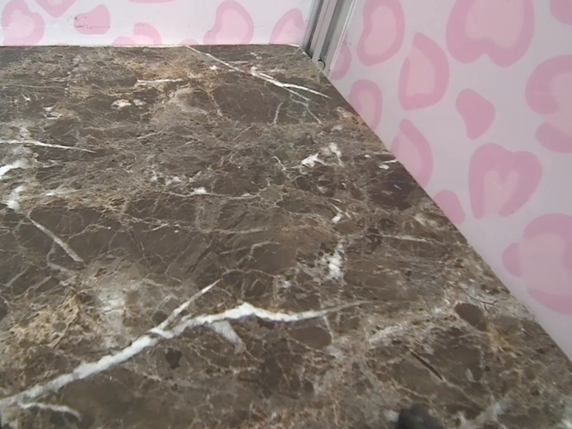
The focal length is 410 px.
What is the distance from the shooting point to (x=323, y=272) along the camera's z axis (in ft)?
0.839

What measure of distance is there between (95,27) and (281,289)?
325 millimetres

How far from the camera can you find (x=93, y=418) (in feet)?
0.550

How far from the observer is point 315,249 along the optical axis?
26.5 cm

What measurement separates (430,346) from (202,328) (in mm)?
120

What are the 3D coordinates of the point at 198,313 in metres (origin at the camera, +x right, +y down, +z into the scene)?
(-0.047, 0.048, 0.214)

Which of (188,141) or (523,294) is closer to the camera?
(188,141)

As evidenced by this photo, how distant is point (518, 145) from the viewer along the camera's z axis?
340 mm

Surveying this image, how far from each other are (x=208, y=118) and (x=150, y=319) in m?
0.177

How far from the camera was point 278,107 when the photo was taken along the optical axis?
1.190ft

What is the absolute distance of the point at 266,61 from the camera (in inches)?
16.42

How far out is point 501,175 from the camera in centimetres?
35.4

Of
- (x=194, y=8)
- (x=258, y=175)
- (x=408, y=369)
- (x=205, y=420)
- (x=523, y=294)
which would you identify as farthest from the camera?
(x=194, y=8)

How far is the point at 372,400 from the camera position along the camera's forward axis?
214 millimetres

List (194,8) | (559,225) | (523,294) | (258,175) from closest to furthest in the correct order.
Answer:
(258,175) < (559,225) < (523,294) < (194,8)

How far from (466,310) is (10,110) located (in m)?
0.331

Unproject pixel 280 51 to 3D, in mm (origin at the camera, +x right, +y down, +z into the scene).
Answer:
(-7, -167, 442)

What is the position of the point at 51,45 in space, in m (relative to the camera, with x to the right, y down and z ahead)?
(-0.241, -0.163, 0.371)

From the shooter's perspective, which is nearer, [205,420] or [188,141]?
[205,420]

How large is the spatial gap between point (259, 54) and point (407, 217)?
0.225 metres

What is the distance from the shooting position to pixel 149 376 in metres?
0.186

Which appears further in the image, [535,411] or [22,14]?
[22,14]

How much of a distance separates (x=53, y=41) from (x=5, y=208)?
0.775 feet
